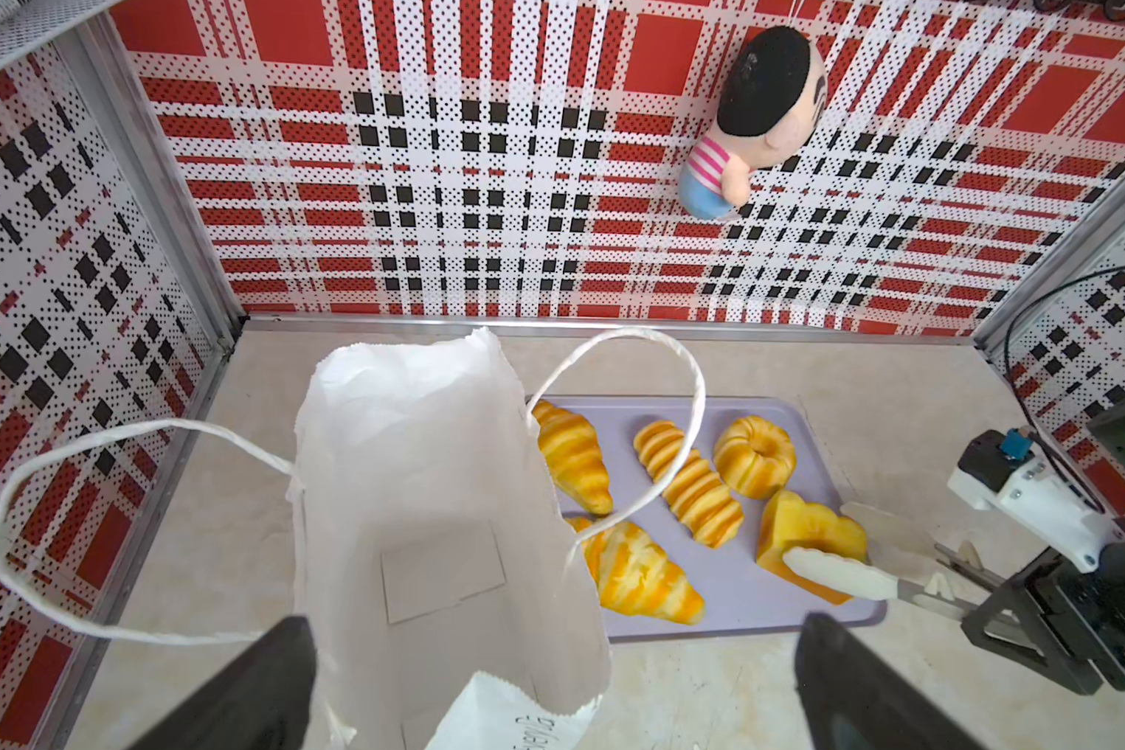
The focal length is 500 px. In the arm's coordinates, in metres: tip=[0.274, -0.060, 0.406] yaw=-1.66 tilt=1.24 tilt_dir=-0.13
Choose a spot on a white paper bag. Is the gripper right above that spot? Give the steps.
White paper bag: at (443, 583)
Going straight down, the gripper lands: below the image
Error right in the image ≈ -0.057 m
Error up in the image ≈ 0.156 m
Image right, in the arm's axes = (cos(yaw), sin(yaw)) = (cos(-1.66), sin(-1.66)) = (-0.089, -0.996)
Image up, in the arm's axes = (-sin(yaw), cos(yaw)) = (0.996, -0.089)
Move = error right · image right + error up · image up = -0.057 · (-0.089, -0.996) + 0.156 · (0.996, -0.089) = (0.160, 0.043) m
New position = tip + move = (0.274, -0.060) + (0.160, 0.043) = (0.434, -0.017) m
Distance to move = √(0.160² + 0.043²) = 0.166 m
Lined up (within 0.02 m)? 0.166 ≥ 0.02, so no
